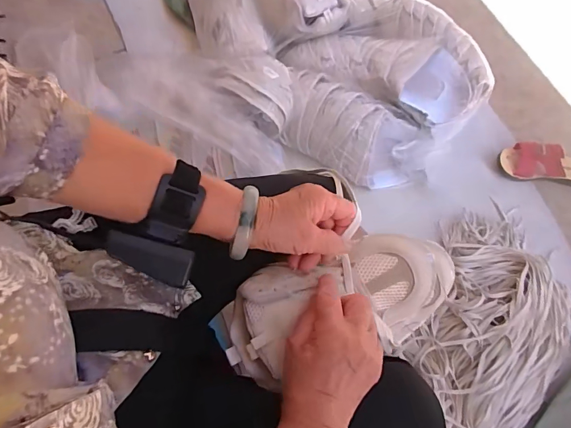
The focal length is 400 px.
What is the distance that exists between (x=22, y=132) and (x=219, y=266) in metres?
0.24

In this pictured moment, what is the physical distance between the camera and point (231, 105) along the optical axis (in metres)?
0.75

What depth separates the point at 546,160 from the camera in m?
0.93

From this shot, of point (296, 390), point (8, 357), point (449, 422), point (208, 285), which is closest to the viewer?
point (8, 357)

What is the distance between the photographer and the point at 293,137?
2.798 ft

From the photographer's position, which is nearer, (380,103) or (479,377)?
(479,377)

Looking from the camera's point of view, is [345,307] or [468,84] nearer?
[345,307]

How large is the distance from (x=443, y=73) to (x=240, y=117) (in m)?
0.46

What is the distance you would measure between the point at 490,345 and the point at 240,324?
21.02 inches

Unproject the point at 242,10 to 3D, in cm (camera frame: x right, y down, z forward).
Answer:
(-9.3, -44.5, 86.9)

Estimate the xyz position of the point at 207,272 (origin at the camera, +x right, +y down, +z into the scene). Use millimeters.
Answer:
(-86, 65, 446)

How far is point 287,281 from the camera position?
39.3cm

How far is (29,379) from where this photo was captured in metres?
0.20

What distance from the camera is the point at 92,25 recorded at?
103.8cm

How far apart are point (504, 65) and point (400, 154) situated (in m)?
0.48

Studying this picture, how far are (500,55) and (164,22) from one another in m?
0.92

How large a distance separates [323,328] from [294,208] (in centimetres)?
10.3

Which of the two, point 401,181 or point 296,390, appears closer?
point 296,390

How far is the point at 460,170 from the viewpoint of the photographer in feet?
3.07

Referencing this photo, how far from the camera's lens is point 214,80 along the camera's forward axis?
2.527 feet

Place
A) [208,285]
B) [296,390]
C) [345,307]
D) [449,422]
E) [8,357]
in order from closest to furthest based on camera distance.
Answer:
[8,357] < [296,390] < [345,307] < [208,285] < [449,422]

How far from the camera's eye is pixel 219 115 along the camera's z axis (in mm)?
755

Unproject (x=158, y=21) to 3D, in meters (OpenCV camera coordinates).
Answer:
(-0.327, -0.499, 1.038)
